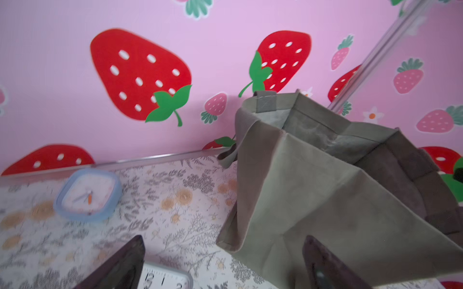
quick check: the fabric at 306,193 left or right of the tool tip
Options: right | left
right

Find the depth of the alarm clock at 90,194.
Options: 47.1cm | 31.5cm
31.5cm

Is the gripper to the left of the alarm clock at 90,194 in the image?
Options: Yes | No
No

How far does the fabric at 306,193 lie from the point of view of this shot?
Options: 160.9cm | 83.9cm | 22.8cm | 43.7cm
22.8cm

